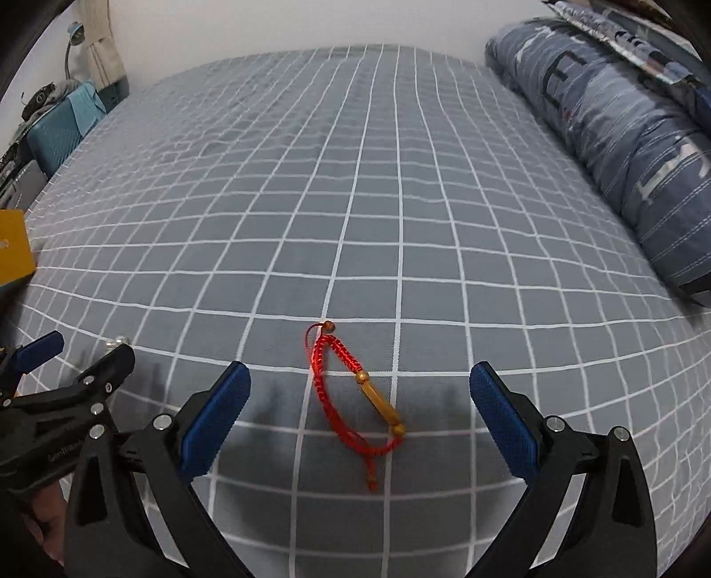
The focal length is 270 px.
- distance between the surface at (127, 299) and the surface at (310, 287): 7 inches.
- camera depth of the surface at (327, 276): 8 inches.
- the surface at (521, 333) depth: 7 inches.
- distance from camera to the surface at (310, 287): 8 inches.
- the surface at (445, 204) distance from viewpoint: 10 inches.
